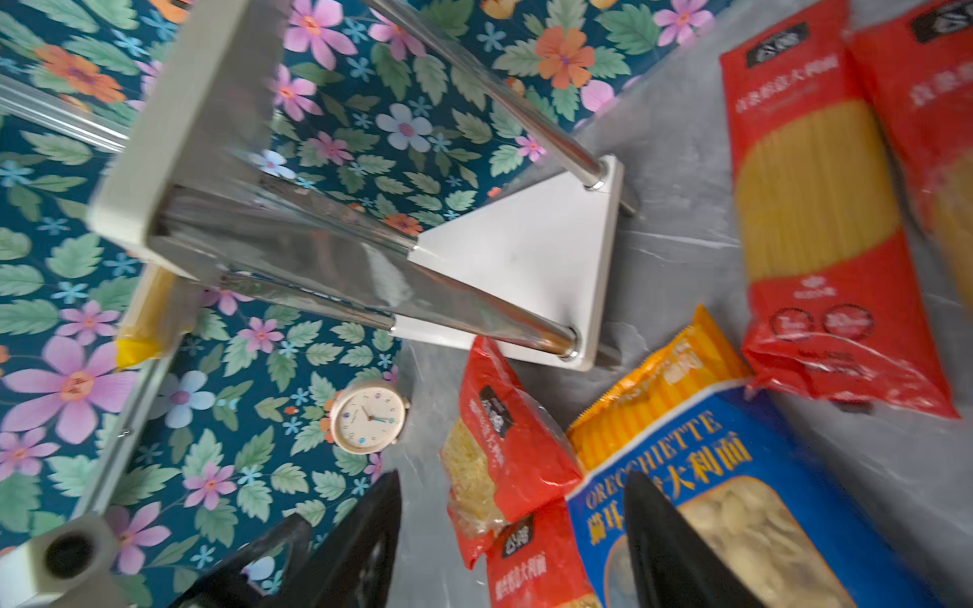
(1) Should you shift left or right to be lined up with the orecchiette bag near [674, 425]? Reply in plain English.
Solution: Relative to the gripper, the orecchiette bag near [674, 425] is on the right.
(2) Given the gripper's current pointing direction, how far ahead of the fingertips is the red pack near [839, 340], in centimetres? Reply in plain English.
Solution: The forward offset of the red pack near [839, 340] from the gripper's fingertips along the gripper's pointing direction is 10 centimetres.
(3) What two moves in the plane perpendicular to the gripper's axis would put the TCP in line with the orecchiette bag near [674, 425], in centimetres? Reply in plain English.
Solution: To center the orecchiette bag near [674, 425] on the tool axis, the gripper moves 11 centimetres right and 9 centimetres down.
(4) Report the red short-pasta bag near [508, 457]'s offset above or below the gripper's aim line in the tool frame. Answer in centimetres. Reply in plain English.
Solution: The gripper's vertical error to the red short-pasta bag near [508, 457], expressed in its own frame, is 18 centimetres down.
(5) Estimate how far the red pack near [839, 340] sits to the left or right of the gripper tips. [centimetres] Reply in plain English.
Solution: Relative to the jaws, the side-to-side position of the red pack near [839, 340] is 19 centimetres right.
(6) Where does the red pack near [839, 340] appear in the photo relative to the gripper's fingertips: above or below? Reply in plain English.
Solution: In the photo, the red pack near [839, 340] is above the gripper's fingertips.
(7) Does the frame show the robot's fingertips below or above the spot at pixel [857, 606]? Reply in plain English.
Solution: In the frame, the robot's fingertips are above the spot at pixel [857, 606].
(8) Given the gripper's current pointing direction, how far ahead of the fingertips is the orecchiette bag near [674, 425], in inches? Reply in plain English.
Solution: Measured along the approach axis, the fingertips are short of the orecchiette bag near [674, 425] by 4 inches.
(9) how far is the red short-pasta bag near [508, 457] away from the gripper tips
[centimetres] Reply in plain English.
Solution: The separation between the fingertips and the red short-pasta bag near [508, 457] measures 24 centimetres.
